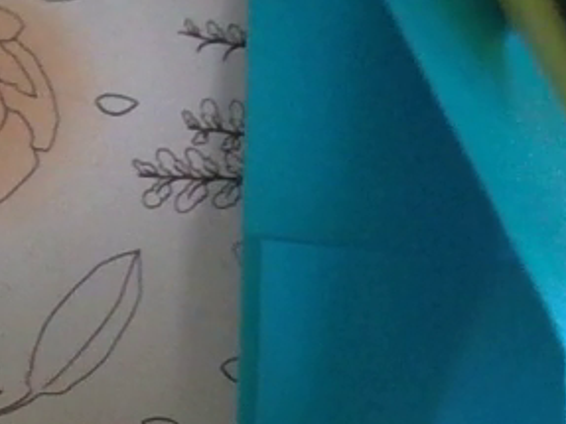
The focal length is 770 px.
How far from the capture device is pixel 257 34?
0.10m

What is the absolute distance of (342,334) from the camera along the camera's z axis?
0.10m

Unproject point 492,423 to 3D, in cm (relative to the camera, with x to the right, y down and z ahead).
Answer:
(2.8, 2.8, 9.8)

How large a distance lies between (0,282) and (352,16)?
56mm

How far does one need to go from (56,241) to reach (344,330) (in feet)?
0.12

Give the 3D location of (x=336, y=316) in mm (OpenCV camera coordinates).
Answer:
(7, 14, 102)

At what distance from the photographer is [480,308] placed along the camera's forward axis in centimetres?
10.3

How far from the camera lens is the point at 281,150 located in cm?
10.3

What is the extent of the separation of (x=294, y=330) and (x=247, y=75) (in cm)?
3.4

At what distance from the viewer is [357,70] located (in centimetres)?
10.5

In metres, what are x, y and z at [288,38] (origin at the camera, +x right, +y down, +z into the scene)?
(0.001, -0.022, 0.105)

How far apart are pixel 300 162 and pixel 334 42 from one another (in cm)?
1.7

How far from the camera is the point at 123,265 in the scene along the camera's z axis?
98mm

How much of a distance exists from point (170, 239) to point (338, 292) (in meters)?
0.02

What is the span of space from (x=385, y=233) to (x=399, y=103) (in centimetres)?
1.7

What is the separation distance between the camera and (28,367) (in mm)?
93

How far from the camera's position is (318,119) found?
10.4cm

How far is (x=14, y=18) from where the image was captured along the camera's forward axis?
0.10 m
